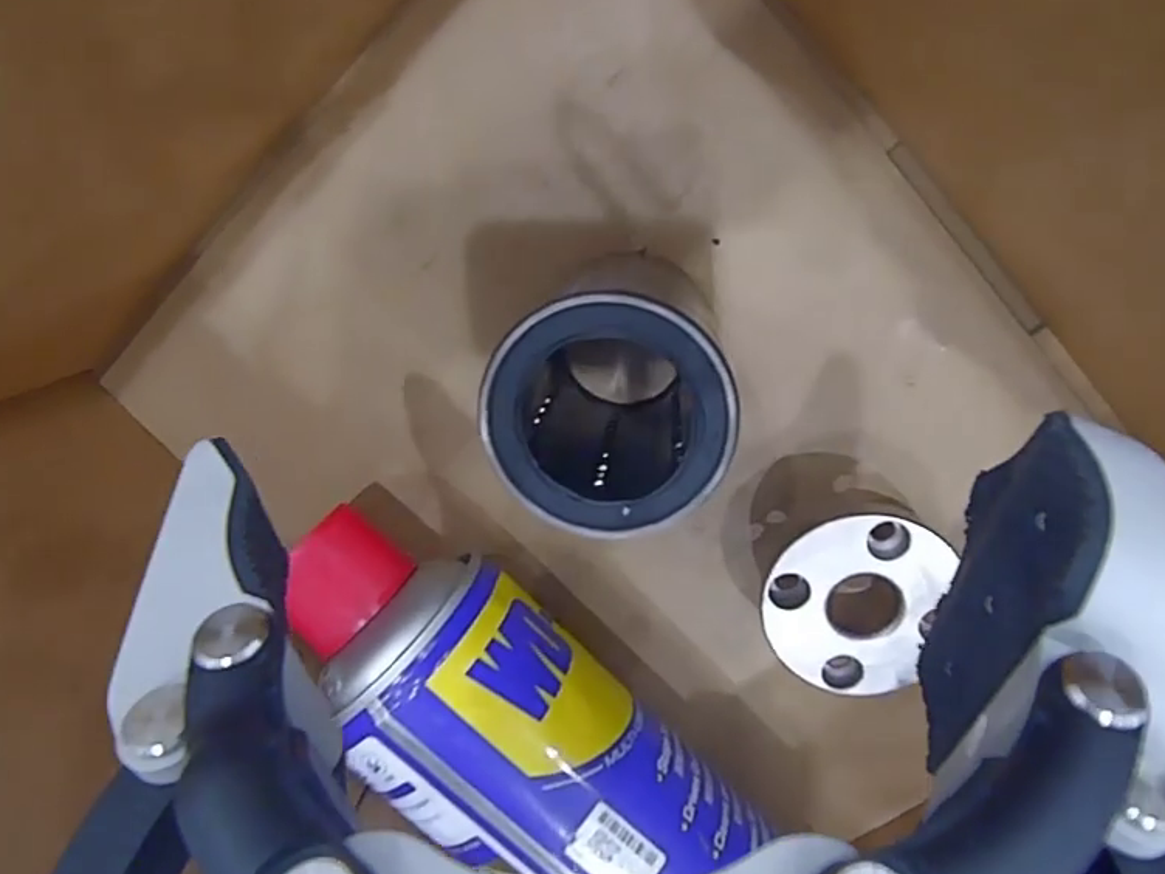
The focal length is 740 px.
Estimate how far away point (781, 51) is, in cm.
18.5
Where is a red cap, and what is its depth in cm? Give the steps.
Position in the image: (346, 569)
Edges: (298, 541), (372, 616)
Apparent span = sqrt((372 - 298)^2 + (616 - 541)^2) = 105 px
Real span ≈ 2.7 cm
Distance from the camera = focal length * real span / apparent span = 740 * 2.7 / 105 = 19.0 cm
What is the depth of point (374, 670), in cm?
18.1
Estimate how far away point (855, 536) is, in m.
0.20
